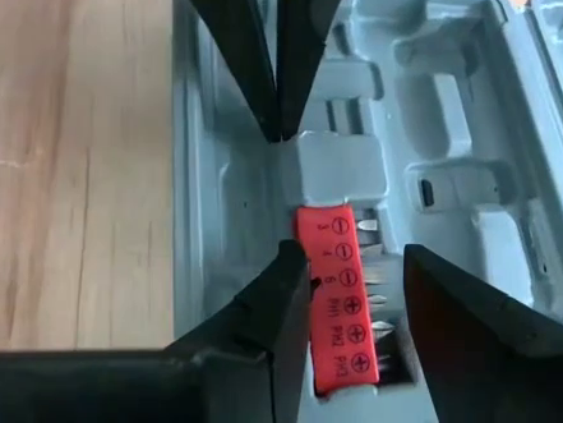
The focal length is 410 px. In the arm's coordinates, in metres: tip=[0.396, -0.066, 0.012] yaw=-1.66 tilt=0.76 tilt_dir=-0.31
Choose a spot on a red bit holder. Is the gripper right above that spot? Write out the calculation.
Red bit holder: pixel (342, 346)
Where the gripper would land: (353, 270)
Error right in the picture: about -0.004 m
Error up in the picture: about -0.020 m
Picture right, in the arm's axes = (cos(yaw), sin(yaw)) = (cos(-1.66), sin(-1.66)) = (-0.089, -0.996)
Picture up, in the arm's axes = (-sin(yaw), cos(yaw)) = (0.996, -0.089)
Move = error right * picture right + error up * picture up = -0.004 * (-0.089, -0.996) + (-0.020) * (0.996, -0.089) = (-0.020, 0.006) m
New position = tip + move = (0.396, -0.066) + (-0.020, 0.006) = (0.376, -0.060) m
Distance to move = sqrt((-0.020)^2 + 0.006^2) = 0.021 m
Lined up (within 0.02 m)? 0.021 >= 0.02, so no
